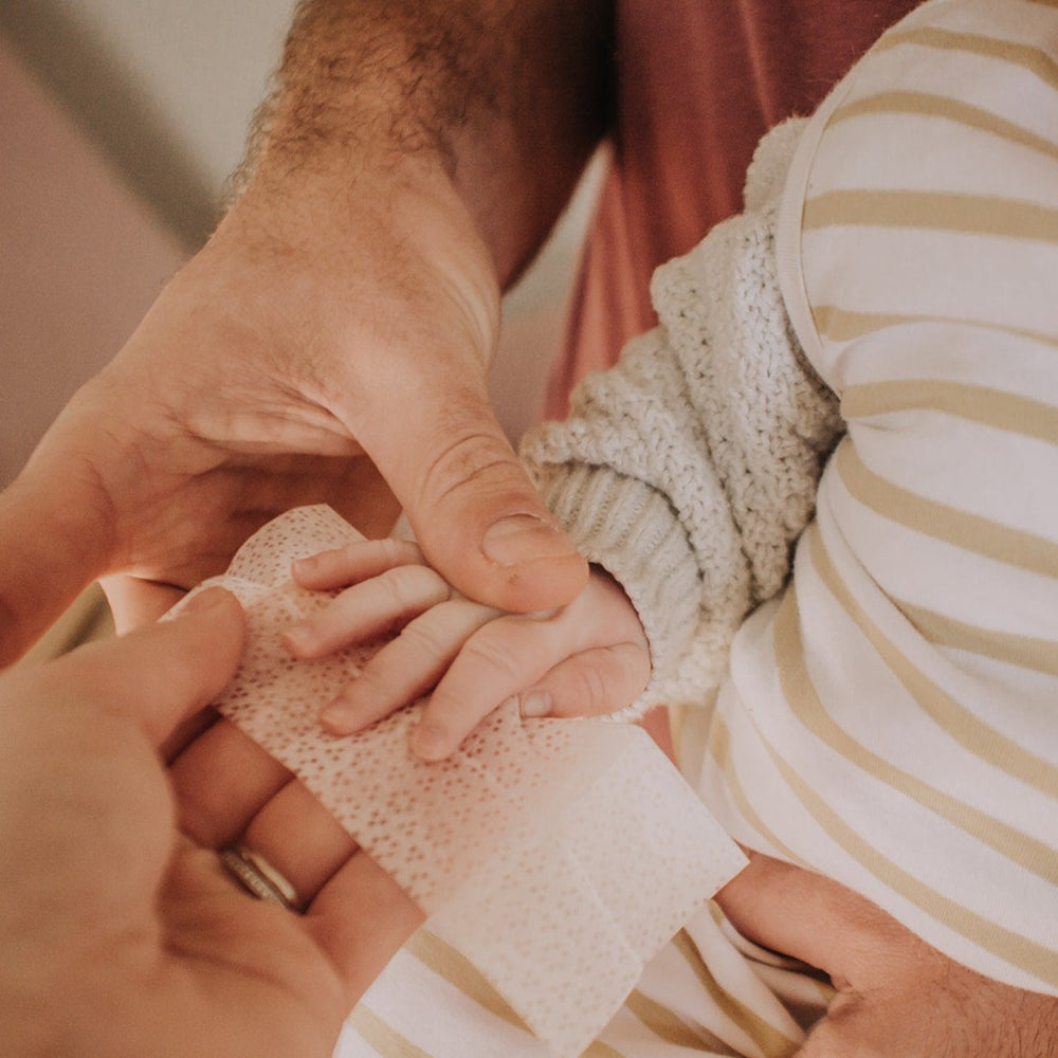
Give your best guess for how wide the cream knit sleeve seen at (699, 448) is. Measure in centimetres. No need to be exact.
Maybe 7 centimetres.

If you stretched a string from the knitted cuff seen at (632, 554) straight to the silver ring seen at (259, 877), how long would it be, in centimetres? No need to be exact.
Just about 11 centimetres.

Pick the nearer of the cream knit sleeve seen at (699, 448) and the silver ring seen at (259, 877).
The silver ring is closer.

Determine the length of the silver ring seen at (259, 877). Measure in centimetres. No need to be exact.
Best guess, 2 centimetres.

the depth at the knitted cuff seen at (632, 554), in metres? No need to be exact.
Somewhere near 0.24 metres.

